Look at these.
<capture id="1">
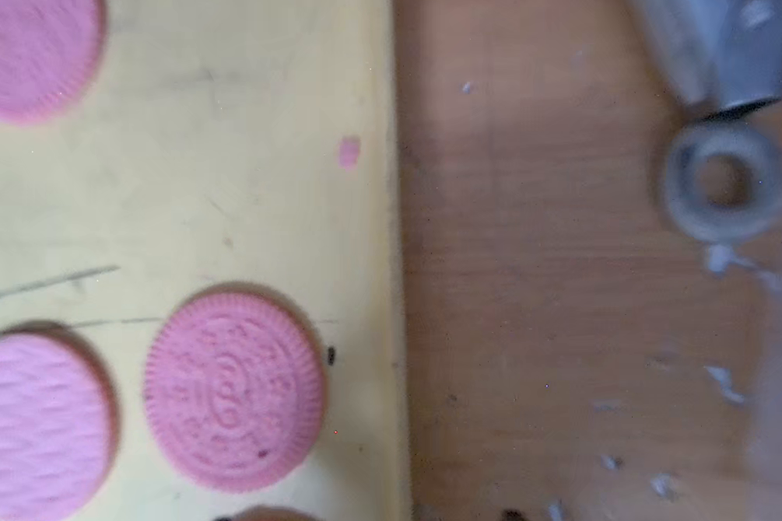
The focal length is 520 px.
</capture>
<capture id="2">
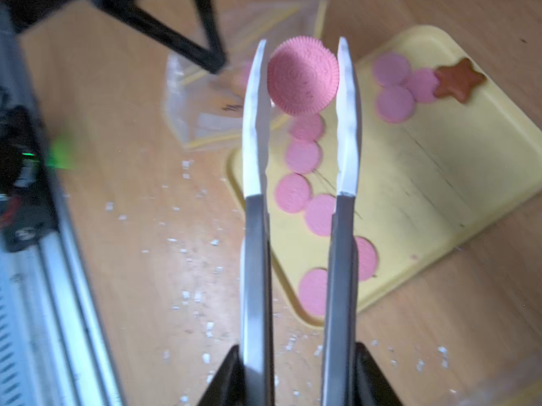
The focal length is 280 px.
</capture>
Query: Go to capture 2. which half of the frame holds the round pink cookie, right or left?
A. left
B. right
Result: B
